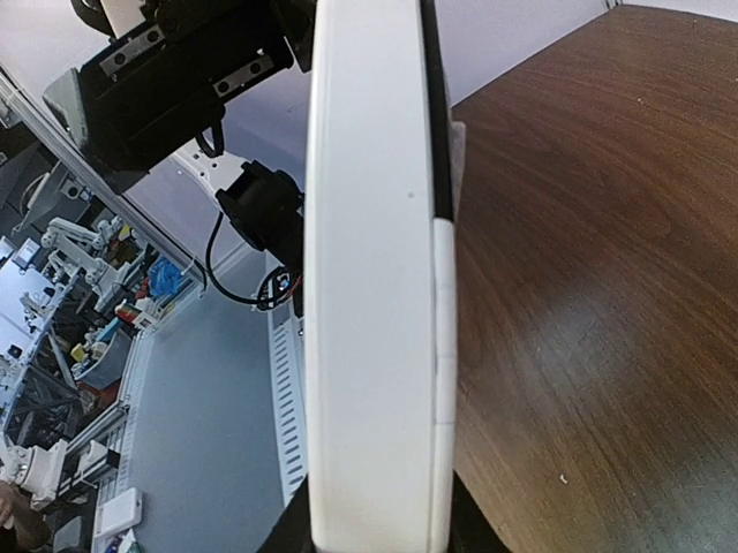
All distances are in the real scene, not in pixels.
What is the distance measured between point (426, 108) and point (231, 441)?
1.410 ft

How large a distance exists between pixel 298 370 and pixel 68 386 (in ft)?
11.688

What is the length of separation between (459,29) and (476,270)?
468 mm

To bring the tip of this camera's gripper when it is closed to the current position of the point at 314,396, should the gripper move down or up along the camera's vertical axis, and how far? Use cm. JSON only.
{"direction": "up", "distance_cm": 3.6}

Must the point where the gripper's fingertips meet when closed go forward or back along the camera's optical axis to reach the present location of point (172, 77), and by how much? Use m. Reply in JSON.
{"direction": "forward", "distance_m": 0.063}

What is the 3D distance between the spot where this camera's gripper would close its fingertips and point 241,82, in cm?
18.8

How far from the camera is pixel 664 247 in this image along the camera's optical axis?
0.817 ft

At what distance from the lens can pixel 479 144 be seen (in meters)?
0.483

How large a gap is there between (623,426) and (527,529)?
87 millimetres

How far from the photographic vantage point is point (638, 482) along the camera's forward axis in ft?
0.562

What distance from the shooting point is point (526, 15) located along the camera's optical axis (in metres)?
0.576

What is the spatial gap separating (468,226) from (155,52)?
0.329 metres

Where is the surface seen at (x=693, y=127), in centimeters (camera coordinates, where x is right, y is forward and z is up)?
(32.7, 28.8, 15.0)

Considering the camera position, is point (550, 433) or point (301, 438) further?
point (301, 438)

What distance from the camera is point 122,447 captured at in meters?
0.528

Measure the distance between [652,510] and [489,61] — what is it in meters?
0.686

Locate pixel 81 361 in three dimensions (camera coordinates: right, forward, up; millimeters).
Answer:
(-1401, 1473, -416)

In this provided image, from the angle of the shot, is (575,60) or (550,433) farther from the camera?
(575,60)

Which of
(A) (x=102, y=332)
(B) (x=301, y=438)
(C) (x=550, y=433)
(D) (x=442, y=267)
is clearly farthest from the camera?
(A) (x=102, y=332)

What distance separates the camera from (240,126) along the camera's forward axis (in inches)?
23.08

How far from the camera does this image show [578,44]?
1.685 ft

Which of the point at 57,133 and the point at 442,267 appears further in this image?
the point at 57,133

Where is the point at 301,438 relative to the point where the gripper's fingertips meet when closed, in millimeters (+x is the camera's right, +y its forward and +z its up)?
(-70, 249, -99)

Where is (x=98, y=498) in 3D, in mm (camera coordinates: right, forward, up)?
(-482, 486, -392)

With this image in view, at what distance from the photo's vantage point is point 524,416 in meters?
0.244

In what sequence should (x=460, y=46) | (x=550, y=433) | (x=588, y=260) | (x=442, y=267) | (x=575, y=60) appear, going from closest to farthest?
(x=442, y=267)
(x=550, y=433)
(x=588, y=260)
(x=575, y=60)
(x=460, y=46)

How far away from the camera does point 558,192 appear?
13.87 inches
